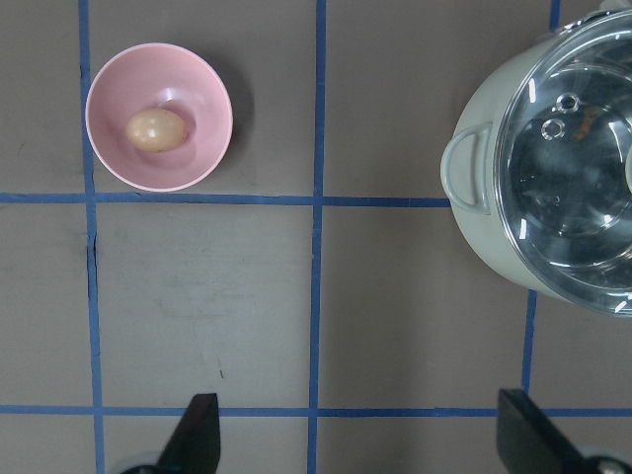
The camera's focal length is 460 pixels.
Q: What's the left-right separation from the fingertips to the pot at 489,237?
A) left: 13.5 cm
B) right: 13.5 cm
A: B
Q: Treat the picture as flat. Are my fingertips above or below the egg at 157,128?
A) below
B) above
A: A
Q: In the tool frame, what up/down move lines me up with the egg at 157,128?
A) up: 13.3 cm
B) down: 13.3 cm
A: A
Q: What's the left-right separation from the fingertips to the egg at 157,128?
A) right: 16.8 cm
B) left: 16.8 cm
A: B
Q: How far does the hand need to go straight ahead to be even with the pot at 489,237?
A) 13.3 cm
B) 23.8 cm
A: B
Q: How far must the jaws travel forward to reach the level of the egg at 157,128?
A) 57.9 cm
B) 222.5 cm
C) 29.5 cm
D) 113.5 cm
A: C
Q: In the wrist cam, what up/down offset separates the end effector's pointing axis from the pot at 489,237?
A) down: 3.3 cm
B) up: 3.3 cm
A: B
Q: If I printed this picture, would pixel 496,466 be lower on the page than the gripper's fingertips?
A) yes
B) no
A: A
